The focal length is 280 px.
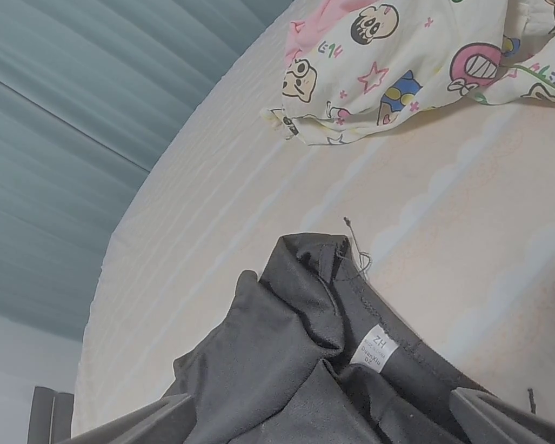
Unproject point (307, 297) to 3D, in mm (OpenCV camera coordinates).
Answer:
(19, 50, 181)

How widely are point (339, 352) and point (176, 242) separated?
1.278 feet

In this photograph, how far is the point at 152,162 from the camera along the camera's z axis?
152.5 cm

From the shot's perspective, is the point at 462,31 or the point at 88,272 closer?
the point at 462,31

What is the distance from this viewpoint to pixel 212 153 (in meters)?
0.577

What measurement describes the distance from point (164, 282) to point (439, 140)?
0.425m

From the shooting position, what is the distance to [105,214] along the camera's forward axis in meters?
1.583

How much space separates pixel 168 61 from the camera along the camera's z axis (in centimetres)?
129.3

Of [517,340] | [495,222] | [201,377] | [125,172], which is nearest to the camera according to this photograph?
[517,340]

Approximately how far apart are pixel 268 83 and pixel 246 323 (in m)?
0.489

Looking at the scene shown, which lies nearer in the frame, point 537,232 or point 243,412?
point 537,232

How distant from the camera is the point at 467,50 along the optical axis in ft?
0.438

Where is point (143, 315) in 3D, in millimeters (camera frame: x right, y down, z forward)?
(-236, 154, 450)

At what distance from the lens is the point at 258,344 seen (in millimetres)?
193

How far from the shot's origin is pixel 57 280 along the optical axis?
5.465 feet

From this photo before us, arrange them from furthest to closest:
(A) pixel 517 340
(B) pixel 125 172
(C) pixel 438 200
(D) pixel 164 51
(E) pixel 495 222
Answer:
(B) pixel 125 172 > (D) pixel 164 51 > (C) pixel 438 200 > (E) pixel 495 222 > (A) pixel 517 340

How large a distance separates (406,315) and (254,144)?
13.64 inches

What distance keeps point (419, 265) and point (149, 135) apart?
5.228 ft

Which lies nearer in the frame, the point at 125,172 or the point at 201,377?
the point at 201,377

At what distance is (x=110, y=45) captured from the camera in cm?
115.9

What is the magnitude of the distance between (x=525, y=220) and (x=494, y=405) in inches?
4.06

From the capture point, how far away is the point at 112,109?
1318 mm

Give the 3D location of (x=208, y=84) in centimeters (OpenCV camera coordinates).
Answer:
(-36.7, -72.1, 140.8)
